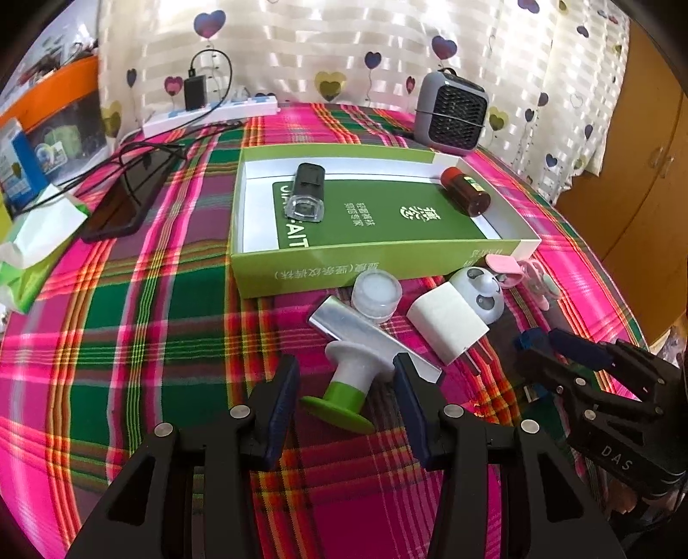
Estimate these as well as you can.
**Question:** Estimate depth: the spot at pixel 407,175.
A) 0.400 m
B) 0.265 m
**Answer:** B) 0.265 m

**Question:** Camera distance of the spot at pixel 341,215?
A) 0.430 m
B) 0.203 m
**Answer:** B) 0.203 m

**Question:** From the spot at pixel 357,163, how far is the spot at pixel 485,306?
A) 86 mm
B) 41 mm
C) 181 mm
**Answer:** C) 181 mm

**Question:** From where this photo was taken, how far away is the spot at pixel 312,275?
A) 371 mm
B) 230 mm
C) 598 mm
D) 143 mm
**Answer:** D) 143 mm

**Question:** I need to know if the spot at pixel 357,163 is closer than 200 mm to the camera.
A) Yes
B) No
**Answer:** B) No

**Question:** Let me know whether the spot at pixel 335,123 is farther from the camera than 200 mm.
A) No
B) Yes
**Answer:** B) Yes

